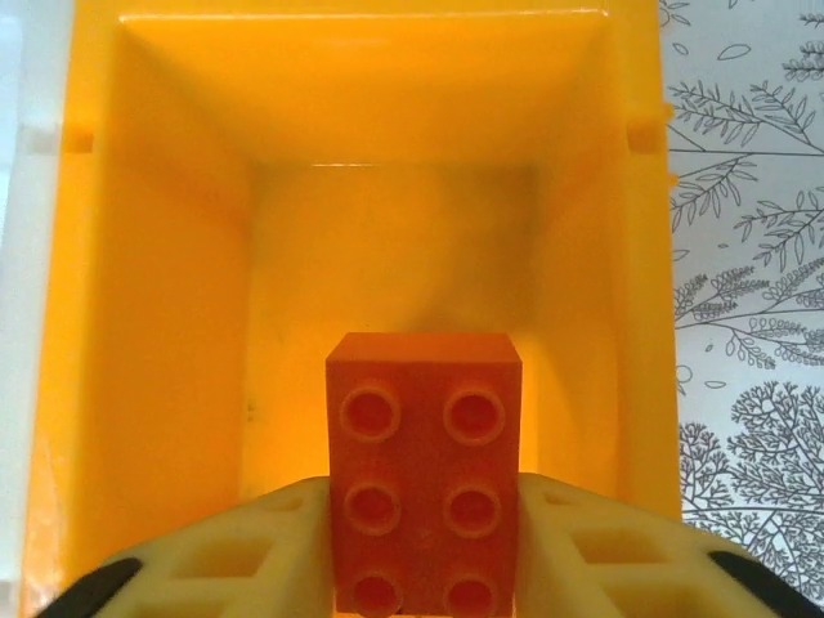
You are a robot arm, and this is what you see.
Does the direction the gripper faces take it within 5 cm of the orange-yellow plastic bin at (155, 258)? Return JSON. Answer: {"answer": false}
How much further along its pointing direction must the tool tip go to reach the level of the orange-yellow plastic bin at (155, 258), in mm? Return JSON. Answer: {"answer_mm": 39}
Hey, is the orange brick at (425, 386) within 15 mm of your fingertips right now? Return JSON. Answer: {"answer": false}
